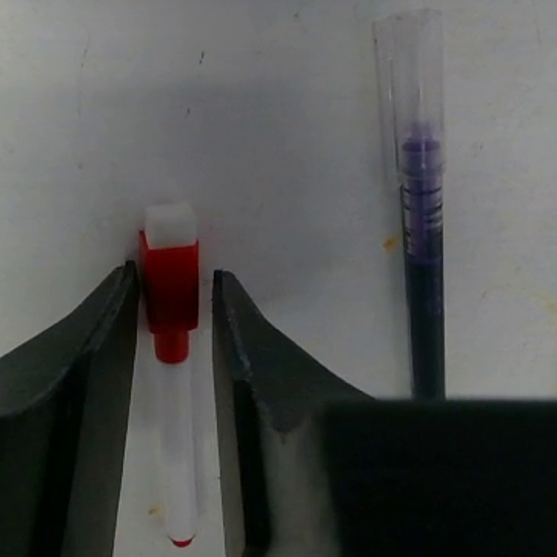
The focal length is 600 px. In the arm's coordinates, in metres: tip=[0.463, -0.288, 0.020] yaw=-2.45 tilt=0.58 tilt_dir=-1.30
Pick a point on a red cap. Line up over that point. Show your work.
Red cap: at (173, 266)
Spot straight below the gripper: (175, 281)
Offset right in the image ≈ -0.002 m
Offset up in the image ≈ 0.007 m
Image right, in the arm's axes = (cos(yaw), sin(yaw)) = (cos(-2.45), sin(-2.45)) = (-0.770, -0.638)
Image up, in the arm's axes = (-sin(yaw), cos(yaw)) = (0.638, -0.770)
Move = offset right × image right + offset up × image up = -0.002 × (-0.770, -0.638) + 0.007 × (0.638, -0.770) = (0.006, -0.004) m
Goal = tip + move = (0.463, -0.288) + (0.006, -0.004) = (0.469, -0.292) m
Distance to move = √(0.006² + (-0.004)²) = 0.007 m
Already lined up (within 0.02 m)? 0.007 < 0.02, so yes
